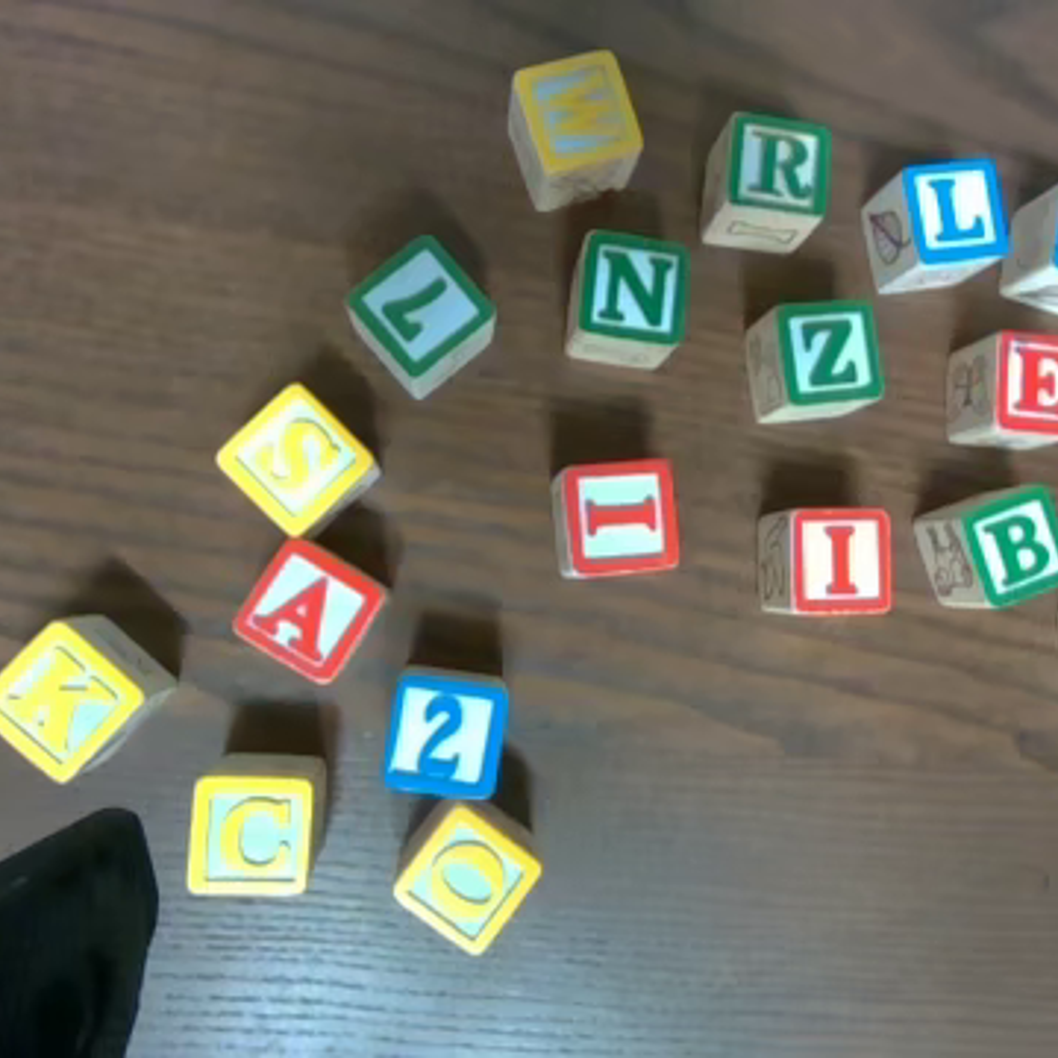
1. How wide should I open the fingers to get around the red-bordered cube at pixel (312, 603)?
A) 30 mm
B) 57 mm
A)
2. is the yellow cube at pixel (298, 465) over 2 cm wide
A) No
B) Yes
B)
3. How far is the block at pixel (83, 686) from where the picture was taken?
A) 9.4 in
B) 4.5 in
A)
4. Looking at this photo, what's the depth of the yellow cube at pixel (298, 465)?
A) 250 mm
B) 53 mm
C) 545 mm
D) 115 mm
A)
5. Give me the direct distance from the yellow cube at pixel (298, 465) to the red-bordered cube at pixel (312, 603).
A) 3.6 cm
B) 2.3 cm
A)
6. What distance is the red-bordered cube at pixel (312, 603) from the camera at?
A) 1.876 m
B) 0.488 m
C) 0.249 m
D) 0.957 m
C)
